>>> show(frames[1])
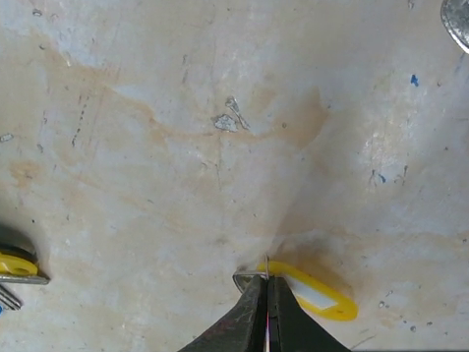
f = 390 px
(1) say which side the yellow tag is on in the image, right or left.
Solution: Right.
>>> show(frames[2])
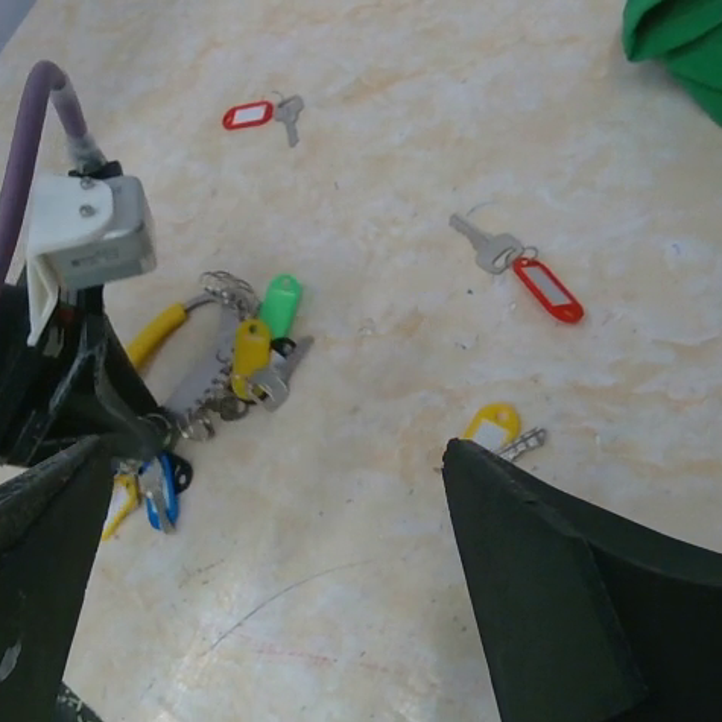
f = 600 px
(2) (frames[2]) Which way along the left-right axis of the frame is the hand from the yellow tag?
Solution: Right.
